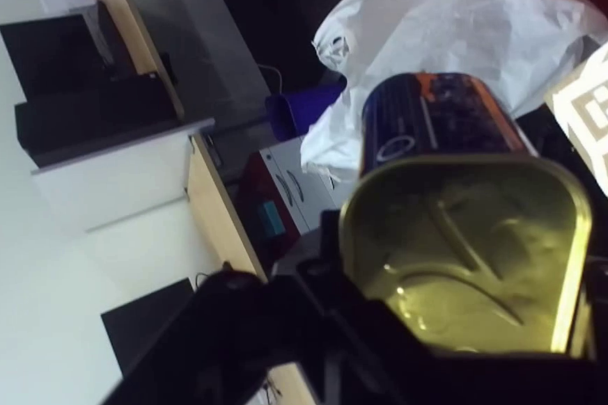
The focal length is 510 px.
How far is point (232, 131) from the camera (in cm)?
247.8
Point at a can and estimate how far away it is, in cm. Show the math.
Pixel: (466, 215)
Edges: (351, 196), (588, 234)
Apparent size = √((588 - 351)² + (234 - 196)²) = 240 px
Real size ≈ 6.2 cm
Depth = focal length × real size / apparent size = 510 × 6.2 / 240 = 13.2 cm
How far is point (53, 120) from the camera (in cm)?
176.0
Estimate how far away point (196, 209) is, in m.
2.388
